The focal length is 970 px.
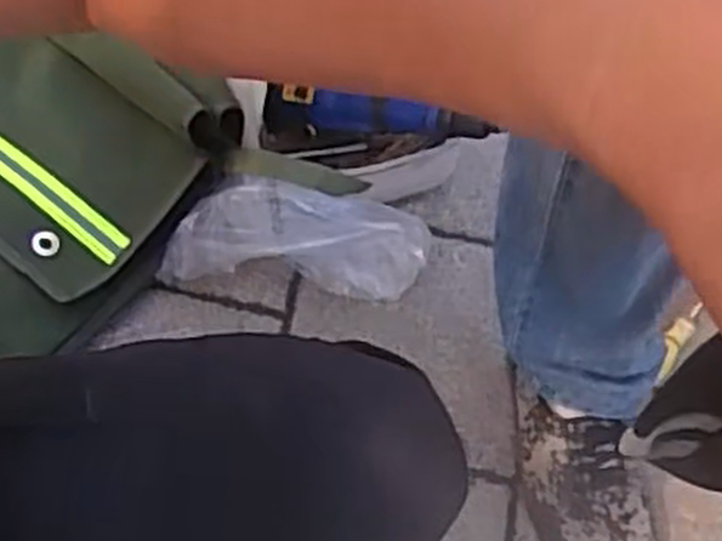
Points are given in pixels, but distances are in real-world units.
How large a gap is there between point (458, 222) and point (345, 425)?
1.647ft

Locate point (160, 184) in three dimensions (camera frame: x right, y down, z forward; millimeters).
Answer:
(-194, -83, 933)

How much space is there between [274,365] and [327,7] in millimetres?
364

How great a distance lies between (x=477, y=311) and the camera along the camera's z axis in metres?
0.999

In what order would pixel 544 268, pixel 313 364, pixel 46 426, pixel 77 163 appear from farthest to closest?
1. pixel 77 163
2. pixel 544 268
3. pixel 313 364
4. pixel 46 426

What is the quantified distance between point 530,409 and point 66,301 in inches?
17.55

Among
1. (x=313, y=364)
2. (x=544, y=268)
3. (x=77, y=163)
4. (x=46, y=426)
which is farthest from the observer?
(x=77, y=163)

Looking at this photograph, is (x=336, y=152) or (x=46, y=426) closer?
(x=46, y=426)

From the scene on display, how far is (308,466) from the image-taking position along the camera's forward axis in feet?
1.840

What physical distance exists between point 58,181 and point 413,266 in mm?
367

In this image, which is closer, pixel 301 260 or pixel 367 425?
pixel 367 425

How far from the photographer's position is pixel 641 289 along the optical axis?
75.3cm

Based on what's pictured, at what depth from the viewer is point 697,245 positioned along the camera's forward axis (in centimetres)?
21.3

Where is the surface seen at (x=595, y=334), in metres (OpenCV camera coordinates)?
(0.186, 0.051, 0.779)

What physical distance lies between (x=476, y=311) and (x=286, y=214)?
226 mm

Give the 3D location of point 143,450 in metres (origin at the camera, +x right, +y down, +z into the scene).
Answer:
(-0.124, 0.103, 0.550)

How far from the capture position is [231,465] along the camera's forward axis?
0.557m

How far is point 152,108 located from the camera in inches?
37.14

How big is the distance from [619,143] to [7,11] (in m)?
0.210

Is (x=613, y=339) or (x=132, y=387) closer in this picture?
(x=132, y=387)

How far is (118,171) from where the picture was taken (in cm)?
95.3

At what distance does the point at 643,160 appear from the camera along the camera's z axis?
21.5cm

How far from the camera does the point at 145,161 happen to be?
946 millimetres
